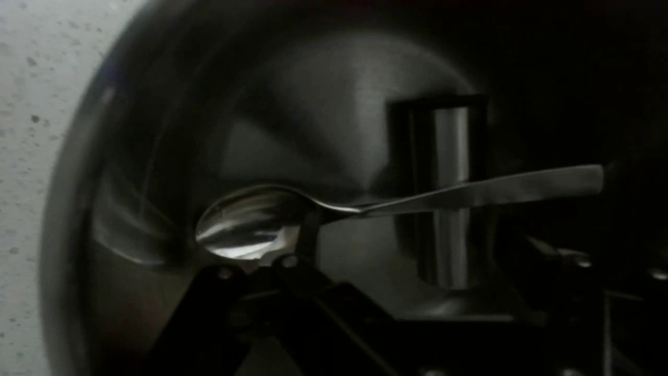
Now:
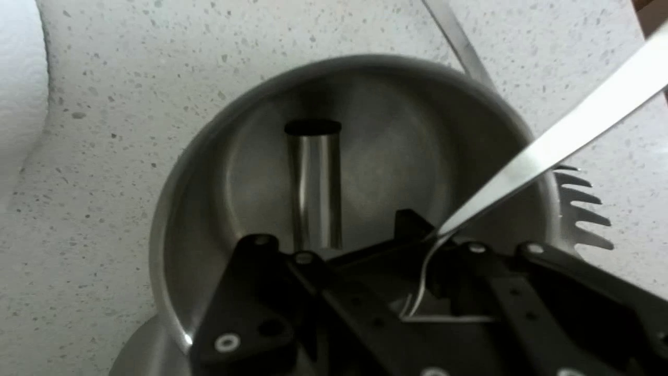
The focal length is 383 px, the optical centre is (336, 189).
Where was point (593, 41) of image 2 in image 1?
out of view
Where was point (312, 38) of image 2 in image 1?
out of view
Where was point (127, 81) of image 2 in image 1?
[59, 36]
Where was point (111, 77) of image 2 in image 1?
[34, 28]
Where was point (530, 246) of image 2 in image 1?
on the gripper
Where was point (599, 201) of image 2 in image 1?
out of view
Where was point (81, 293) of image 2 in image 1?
out of view
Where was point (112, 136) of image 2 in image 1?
[34, 119]
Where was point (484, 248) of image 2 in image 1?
on the gripper
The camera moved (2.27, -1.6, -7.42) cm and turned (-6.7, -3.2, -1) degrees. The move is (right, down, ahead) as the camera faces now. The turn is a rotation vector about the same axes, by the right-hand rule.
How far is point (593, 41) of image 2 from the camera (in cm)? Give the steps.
Same point in image 1: out of view, so can't triangulate
Estimated depth ≈ 24.4 cm
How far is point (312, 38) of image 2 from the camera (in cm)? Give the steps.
Same point in image 1: out of view, so can't triangulate
Estimated depth ≈ 22.3 cm
